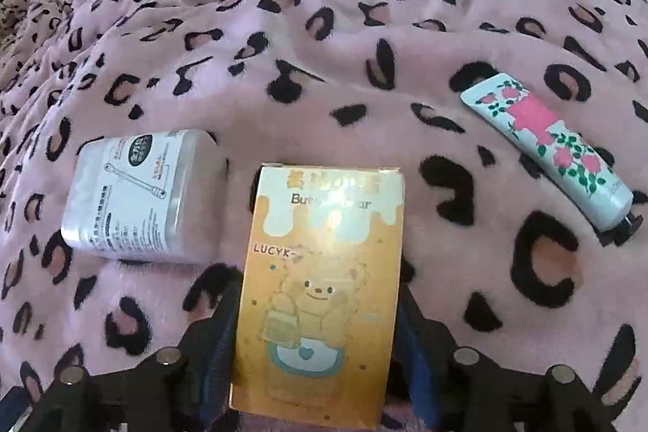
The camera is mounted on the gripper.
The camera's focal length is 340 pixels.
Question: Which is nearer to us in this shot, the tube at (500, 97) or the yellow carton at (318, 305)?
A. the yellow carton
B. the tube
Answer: A. the yellow carton

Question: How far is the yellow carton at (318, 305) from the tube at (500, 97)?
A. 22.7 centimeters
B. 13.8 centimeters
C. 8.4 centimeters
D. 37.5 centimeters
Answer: B. 13.8 centimeters

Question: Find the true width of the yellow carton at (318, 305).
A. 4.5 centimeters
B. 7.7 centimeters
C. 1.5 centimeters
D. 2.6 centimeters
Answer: A. 4.5 centimeters

